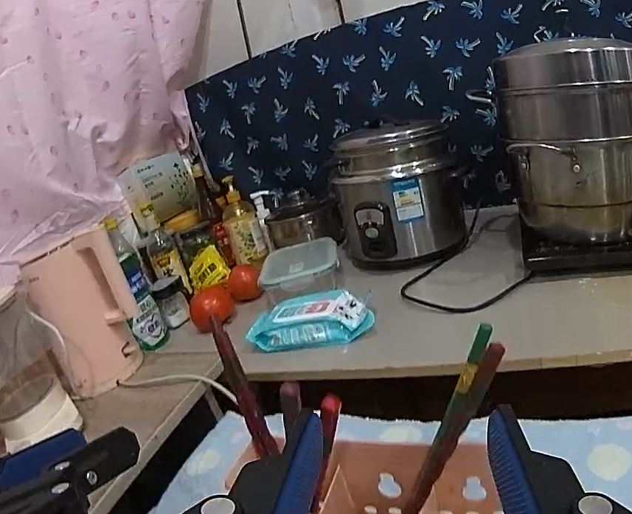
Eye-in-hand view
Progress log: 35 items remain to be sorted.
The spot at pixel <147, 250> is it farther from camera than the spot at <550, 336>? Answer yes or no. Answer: yes
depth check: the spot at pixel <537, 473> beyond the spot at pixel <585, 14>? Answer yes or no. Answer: no
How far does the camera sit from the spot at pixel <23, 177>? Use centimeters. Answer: The depth is 75cm.
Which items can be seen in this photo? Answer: The photo shows a rice cooker, a large steamer pot, a pink kettle, bottles, tomatoes, a pack of wipes, a lidded container, chopsticks and curtains.
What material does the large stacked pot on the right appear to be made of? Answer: Shiny metal, likely stainless steel
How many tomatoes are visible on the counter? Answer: Two tomatoes
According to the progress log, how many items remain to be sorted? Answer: 35 items
